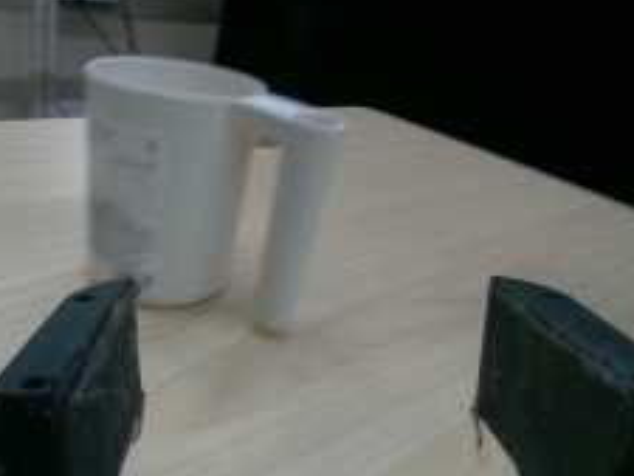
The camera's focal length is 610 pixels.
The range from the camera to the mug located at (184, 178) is 24.3cm.
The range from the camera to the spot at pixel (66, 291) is 26.8cm.
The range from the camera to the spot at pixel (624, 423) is 7.0cm.
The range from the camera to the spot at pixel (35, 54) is 152.5cm.
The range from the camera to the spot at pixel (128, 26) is 163.9cm.
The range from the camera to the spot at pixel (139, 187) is 24.2cm.
